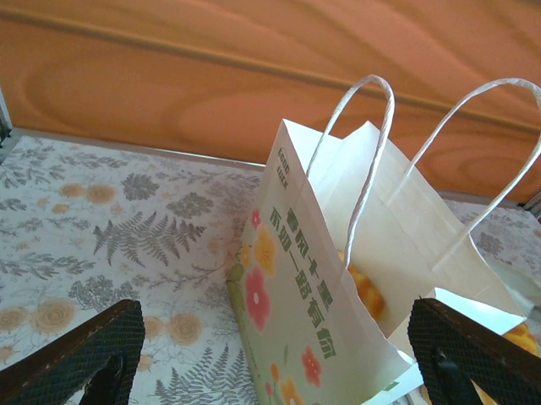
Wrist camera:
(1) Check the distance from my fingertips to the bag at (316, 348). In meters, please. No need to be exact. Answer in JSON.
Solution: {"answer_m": 0.17}
